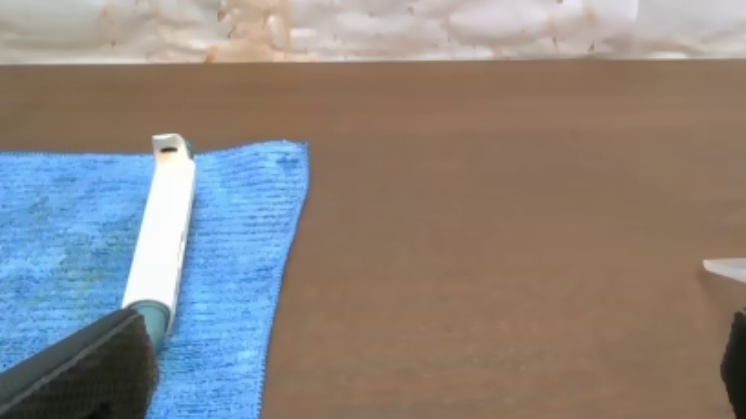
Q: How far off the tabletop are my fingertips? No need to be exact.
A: roughly 17 cm
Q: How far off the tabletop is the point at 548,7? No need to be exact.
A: roughly 5 cm
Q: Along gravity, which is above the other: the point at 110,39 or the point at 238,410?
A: the point at 110,39
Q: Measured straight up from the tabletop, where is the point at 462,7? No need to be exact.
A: roughly 5 cm
